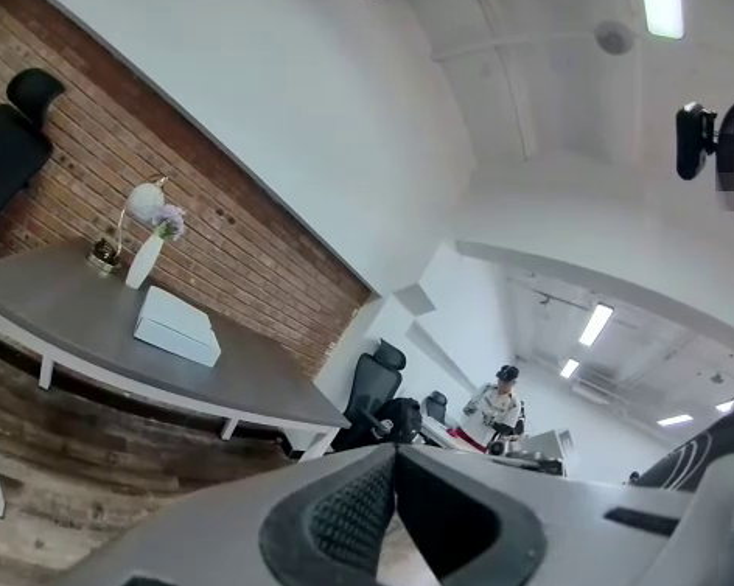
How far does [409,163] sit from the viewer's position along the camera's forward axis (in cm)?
162.6

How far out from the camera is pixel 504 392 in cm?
186.9

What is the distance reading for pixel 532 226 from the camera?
1472 millimetres

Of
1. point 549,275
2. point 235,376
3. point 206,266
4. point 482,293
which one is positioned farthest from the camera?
point 482,293

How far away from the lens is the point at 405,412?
51.59 inches

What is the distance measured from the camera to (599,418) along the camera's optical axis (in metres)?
3.430

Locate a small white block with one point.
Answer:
(176,324)

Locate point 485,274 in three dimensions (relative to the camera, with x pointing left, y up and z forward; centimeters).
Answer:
(-153.3, 27.7, 284.0)

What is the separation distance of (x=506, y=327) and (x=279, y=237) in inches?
167.87

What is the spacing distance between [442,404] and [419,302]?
81.57 inches

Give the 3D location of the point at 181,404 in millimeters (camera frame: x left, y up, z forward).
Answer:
(474, -258, 474)

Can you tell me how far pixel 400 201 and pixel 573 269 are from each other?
1.263 meters

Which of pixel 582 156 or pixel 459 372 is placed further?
pixel 459 372

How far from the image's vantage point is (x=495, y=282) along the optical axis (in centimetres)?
312.3

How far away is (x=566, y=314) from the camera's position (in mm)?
2943

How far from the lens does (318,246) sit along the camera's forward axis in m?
1.516

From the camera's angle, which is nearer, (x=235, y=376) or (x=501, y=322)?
(x=235, y=376)

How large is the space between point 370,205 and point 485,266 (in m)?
1.969
